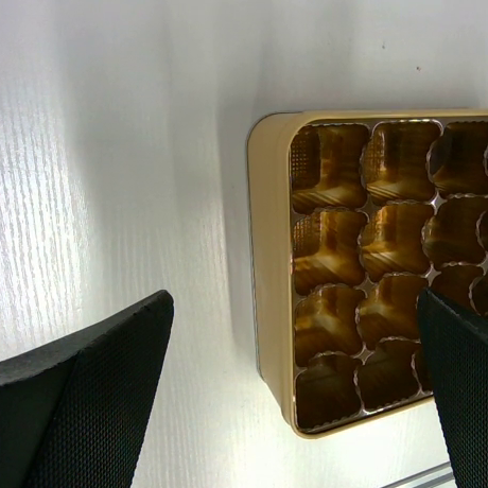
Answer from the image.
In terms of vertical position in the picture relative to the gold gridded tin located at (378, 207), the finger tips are further down.
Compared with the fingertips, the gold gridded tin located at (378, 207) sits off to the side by 4.5 centimeters to the right.
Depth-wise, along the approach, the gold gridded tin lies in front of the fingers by 7.1 centimeters.
